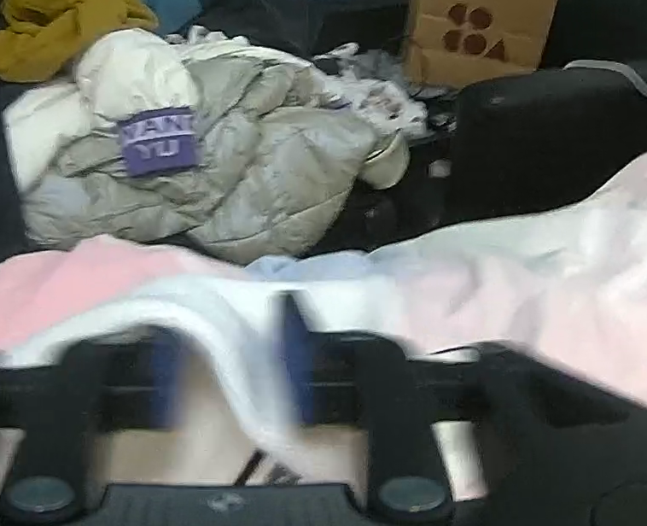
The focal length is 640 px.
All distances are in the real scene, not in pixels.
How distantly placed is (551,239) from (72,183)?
555 mm

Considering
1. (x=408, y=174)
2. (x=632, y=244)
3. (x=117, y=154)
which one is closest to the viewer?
(x=632, y=244)

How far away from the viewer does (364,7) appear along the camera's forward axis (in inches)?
48.62

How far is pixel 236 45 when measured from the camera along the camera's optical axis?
840 mm

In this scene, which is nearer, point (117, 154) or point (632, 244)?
point (632, 244)

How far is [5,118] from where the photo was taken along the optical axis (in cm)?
72.7

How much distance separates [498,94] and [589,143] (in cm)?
14.9

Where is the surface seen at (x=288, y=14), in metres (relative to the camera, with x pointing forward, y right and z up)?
(1.055, -0.054, 0.434)

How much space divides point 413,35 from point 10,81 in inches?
30.36

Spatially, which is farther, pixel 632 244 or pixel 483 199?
pixel 483 199

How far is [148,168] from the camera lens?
736 mm

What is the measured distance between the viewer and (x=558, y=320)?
0.382m

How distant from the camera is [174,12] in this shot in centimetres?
119.3

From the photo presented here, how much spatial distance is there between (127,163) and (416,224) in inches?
16.88

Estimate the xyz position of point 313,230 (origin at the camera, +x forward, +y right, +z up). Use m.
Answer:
(0.846, -0.013, 0.044)

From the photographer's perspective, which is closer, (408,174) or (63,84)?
(63,84)

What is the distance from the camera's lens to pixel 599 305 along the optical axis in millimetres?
399

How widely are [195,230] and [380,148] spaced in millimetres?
282

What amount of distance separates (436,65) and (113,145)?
0.719m

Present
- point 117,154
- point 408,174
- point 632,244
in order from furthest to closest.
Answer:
point 408,174 > point 117,154 > point 632,244

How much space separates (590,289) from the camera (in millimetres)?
410

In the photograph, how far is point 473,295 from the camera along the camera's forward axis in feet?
1.310

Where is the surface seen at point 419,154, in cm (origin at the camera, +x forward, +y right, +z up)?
(96.1, 15.0, 16.4)
